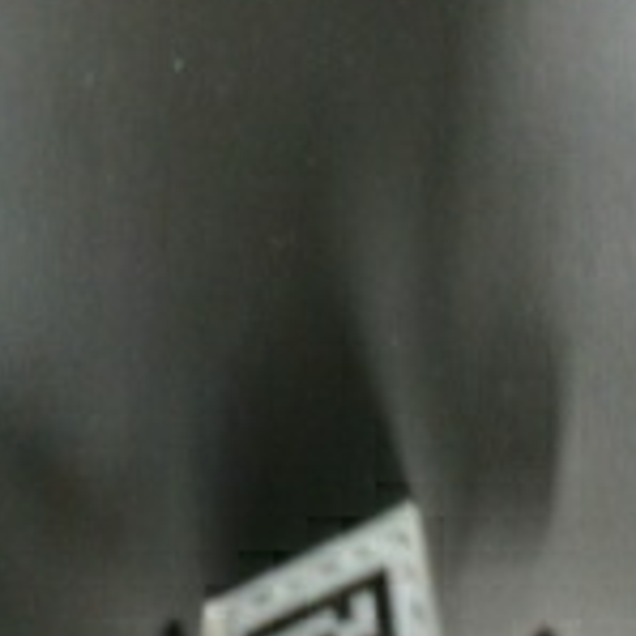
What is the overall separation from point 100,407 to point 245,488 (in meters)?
0.02

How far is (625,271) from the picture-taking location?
0.09 m

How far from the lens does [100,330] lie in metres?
0.09

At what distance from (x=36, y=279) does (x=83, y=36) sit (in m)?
0.02

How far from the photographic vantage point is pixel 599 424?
91 mm

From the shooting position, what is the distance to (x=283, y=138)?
0.271 feet

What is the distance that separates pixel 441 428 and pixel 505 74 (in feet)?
0.09

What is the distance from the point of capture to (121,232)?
0.08 metres

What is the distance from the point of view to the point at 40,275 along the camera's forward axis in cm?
8.5

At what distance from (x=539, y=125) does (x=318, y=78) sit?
0.090 feet

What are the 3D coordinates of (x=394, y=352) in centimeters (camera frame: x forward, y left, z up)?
(8.8, -1.0, -0.3)

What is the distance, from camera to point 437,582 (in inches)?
3.73

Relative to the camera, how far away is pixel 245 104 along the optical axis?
0.08 m

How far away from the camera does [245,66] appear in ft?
0.27

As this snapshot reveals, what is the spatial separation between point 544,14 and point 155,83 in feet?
0.15

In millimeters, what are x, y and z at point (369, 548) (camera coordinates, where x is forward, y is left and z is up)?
(89, -7, -17)

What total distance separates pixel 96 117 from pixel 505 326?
5.3cm

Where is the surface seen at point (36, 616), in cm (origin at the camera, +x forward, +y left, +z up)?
(9.4, 3.9, -2.4)
